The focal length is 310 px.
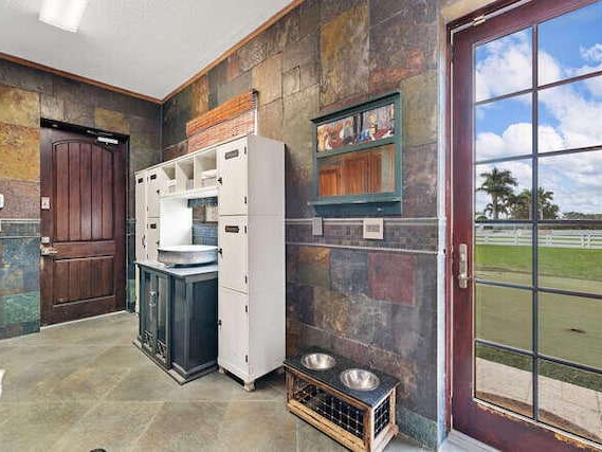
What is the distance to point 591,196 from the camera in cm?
148

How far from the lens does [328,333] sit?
91.3 inches

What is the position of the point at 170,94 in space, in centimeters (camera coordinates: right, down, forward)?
(-183, -184, 431)

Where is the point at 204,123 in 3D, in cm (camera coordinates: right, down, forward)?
(-112, -119, 358)

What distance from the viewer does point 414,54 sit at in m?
1.85

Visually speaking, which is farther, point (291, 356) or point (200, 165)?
point (200, 165)

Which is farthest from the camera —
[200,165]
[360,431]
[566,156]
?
[200,165]

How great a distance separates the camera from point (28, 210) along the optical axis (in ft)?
11.3

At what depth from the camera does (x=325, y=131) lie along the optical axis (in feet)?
7.53

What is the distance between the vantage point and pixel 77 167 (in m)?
3.92

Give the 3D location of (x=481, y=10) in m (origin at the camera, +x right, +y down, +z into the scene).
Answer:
(1.02, -1.22, 1.74)

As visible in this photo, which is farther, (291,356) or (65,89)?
(65,89)

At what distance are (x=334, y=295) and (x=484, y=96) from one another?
1580mm

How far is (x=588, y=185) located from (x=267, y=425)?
2.21 meters

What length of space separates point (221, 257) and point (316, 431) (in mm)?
1403

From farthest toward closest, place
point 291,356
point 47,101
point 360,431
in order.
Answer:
point 47,101, point 291,356, point 360,431

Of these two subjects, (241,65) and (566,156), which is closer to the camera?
(566,156)

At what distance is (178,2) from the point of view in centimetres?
252

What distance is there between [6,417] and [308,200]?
2.50 meters

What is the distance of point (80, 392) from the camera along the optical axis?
7.51 feet

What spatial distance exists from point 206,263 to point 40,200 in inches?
93.6

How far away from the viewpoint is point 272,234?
248 centimetres

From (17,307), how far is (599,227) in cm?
504
